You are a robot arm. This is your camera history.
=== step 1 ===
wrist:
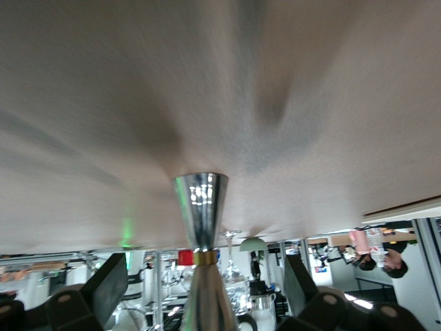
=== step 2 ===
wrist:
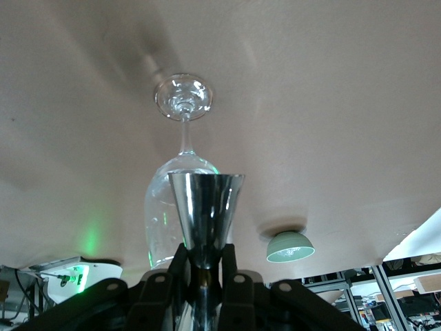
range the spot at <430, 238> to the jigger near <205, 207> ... 1.216 m
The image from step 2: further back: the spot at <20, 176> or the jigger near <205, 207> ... the spot at <20, 176>
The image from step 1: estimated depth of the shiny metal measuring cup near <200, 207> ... 0.178 m
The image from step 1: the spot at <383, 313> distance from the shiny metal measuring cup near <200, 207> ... 0.113 m
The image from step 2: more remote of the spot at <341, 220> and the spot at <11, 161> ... the spot at <341, 220>
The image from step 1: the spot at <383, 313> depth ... 0.094 m
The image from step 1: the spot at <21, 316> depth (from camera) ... 0.098 m
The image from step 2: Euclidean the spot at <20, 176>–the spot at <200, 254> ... 0.400 m
